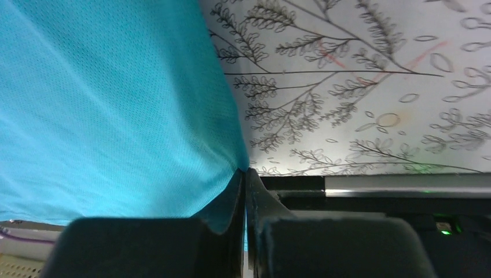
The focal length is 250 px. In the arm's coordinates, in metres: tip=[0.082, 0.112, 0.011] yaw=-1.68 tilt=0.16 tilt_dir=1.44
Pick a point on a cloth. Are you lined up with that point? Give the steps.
Cloth: at (123, 147)
Where the gripper would land: (248, 160)
Error right in the image ≈ -0.082 m
Error up in the image ≈ 0.000 m
Image right, in the arm's axes = (cos(yaw), sin(yaw)) = (cos(-1.68), sin(-1.68)) = (-0.109, -0.994)
Image up, in the arm's axes = (-sin(yaw), cos(yaw)) = (0.994, -0.109)
Move = error right × image right + error up × image up = -0.082 × (-0.109, -0.994) + 0.000 × (0.994, -0.109) = (0.009, 0.082) m
New position = tip + move = (0.082, 0.112) + (0.009, 0.082) = (0.091, 0.194) m
Length of the move = √(0.009² + 0.082²) = 0.082 m
Lined up (within 0.02 m)? 0.082 ≥ 0.02, so no
